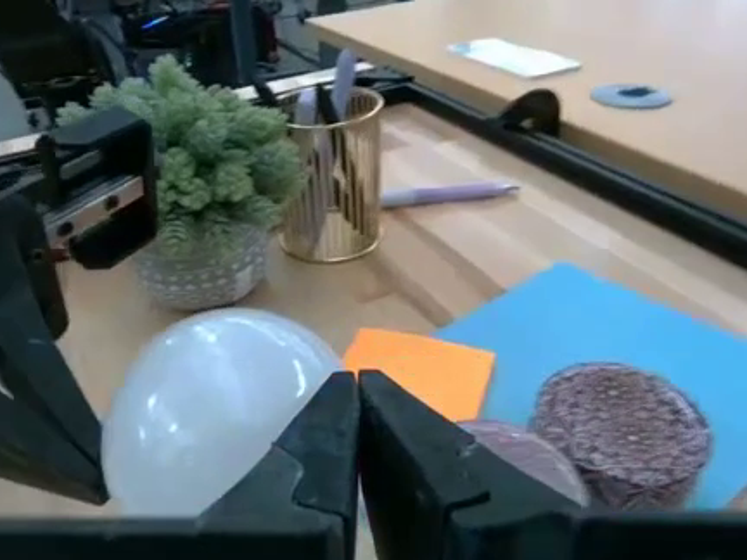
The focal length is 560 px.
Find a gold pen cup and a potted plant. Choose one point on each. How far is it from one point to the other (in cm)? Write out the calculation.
Gold pen cup: at (332, 216), depth ≈ 39.1 cm
Potted plant: at (225, 149), depth ≈ 31.9 cm
Gap across the image ≈ 7.0 cm
Depth gap = 39.1 - 31.9 = 7.2 cm
Distance = √(gap across the image² + depth gap²) = √(7.0² + 7.2²) = 10.0 cm
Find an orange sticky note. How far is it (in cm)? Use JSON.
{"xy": [440, 370], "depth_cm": 29.1}
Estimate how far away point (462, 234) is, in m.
0.415
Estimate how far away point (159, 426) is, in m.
0.114
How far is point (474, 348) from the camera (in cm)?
30.1
